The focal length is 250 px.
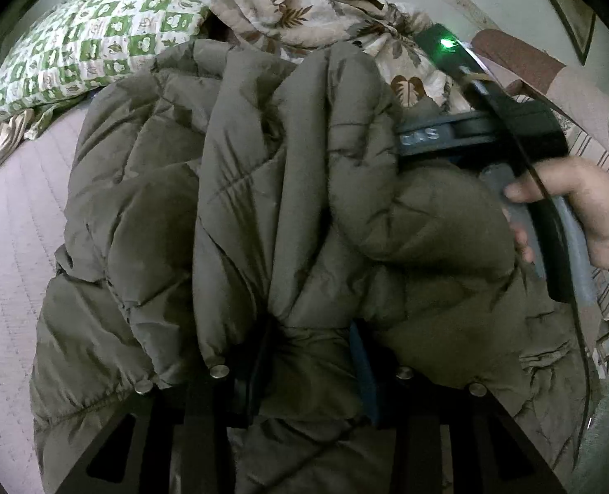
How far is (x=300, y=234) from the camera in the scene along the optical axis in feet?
0.321

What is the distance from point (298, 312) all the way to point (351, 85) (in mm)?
98

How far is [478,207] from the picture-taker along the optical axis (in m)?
0.090

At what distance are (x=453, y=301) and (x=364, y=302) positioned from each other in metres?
0.044

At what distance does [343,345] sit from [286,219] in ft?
0.209

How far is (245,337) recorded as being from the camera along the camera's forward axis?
9.6 centimetres

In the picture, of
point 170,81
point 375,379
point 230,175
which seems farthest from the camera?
point 170,81

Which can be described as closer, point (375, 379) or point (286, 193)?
point (375, 379)

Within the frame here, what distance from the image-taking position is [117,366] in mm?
78

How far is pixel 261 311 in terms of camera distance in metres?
0.106

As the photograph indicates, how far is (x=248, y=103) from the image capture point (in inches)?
3.73

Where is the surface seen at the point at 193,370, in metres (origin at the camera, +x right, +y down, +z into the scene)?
(-0.046, 0.051, 0.089)

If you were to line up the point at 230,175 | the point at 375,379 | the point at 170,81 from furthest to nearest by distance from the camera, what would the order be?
1. the point at 170,81
2. the point at 230,175
3. the point at 375,379

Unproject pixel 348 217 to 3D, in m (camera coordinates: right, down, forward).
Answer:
(0.017, -0.011, 0.096)

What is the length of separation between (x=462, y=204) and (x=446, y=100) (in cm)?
59.9

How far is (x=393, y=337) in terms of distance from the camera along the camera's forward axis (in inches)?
4.18

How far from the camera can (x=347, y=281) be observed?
0.339ft

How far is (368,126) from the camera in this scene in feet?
0.302

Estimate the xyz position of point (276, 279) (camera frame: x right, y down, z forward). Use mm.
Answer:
(-12, 13, 103)

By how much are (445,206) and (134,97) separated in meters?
0.227

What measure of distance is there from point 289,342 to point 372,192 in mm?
75

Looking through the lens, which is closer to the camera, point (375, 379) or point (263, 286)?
point (375, 379)

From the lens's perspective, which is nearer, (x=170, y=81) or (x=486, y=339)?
(x=486, y=339)
